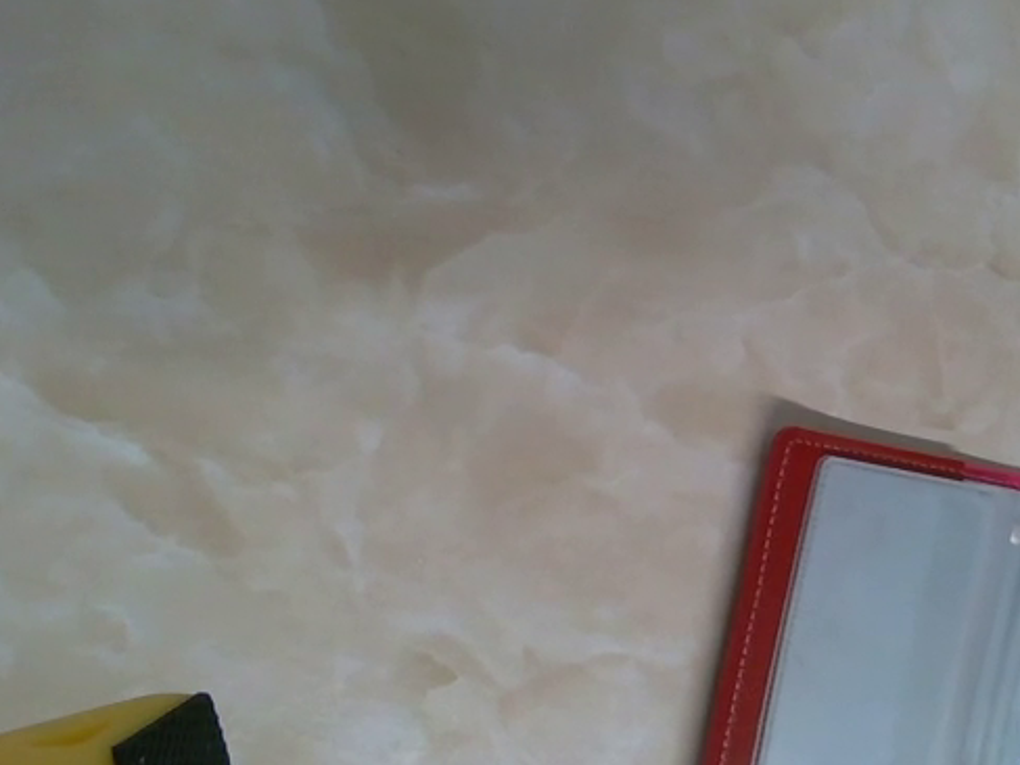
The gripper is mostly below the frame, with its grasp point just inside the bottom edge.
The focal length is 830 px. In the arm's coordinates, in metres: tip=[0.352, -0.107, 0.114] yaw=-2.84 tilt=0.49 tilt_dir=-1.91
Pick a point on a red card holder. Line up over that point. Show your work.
Red card holder: pixel (931, 600)
Spot straight below the gripper: (489, 562)
Error right in the image ≈ 0.113 m
Error up in the image ≈ -0.014 m
Image right, in the arm's axes = (cos(yaw), sin(yaw)) = (cos(-2.84), sin(-2.84)) = (-0.955, -0.297)
Image up, in the arm's axes = (-sin(yaw), cos(yaw)) = (0.297, -0.955)
Move = error right × image right + error up × image up = 0.113 × (-0.955, -0.297) + (-0.014) × (0.297, -0.955) = (-0.112, -0.020) m
Goal = tip + move = (0.352, -0.107) + (-0.112, -0.020) = (0.240, -0.127) m
Length of the move = √((-0.112)² + (-0.020)²) = 0.114 m
Lined up before the move (within 0.02 m)? 0.114 ≥ 0.02, so no
